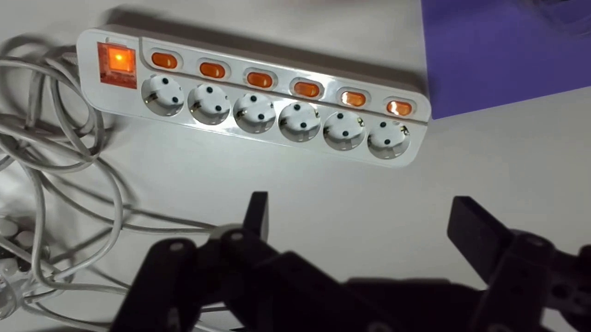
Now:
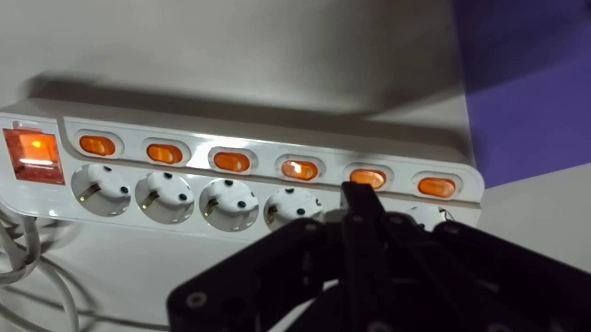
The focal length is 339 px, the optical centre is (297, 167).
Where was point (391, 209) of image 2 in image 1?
[367, 122]
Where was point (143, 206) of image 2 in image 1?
[191, 110]
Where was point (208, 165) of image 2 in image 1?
[242, 81]
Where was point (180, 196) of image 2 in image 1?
[216, 107]
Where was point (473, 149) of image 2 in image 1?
[429, 88]
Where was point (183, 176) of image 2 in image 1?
[223, 89]
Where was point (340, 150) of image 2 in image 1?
[335, 77]
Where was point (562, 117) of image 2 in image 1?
[490, 69]
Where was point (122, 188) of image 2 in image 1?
[173, 98]
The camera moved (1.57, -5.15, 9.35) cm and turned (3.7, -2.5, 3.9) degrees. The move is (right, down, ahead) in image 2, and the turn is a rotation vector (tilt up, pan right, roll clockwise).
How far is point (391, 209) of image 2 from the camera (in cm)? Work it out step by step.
In image 1: (367, 122)
Lens distortion: small
Corrected for the turn = (367, 122) rotated by (-3.7, 2.5, -3.9) degrees = (380, 139)
Shift in y = 139 - 209 = -70 px
Pixels from centre = 139 - 167 = -28 px
Depth = (focal length * move down - pixels from centre * move ahead) / shift = (339 * (-5.15) - (-28) * 9.35) / (-70) = (-1745.85 - (-261.8)) / (-70) = -1484.05 / (-70) = 21.2 cm
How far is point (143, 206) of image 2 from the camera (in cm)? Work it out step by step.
In image 1: (191, 110)
Lens distortion: small
Corrected for the turn = (191, 110) rotated by (-3.7, 2.5, -3.9) degrees = (205, 140)
Shift in y = 140 - 206 = -66 px
Pixels from centre = 140 - 167 = -27 px
Depth = (focal length * move down - pixels from centre * move ahead) / shift = (339 * (-5.15) - (-27) * 9.35) / (-66) = (-1745.85 - (-252.45)) / (-66) = -1493.4 / (-66) = 22.6 cm
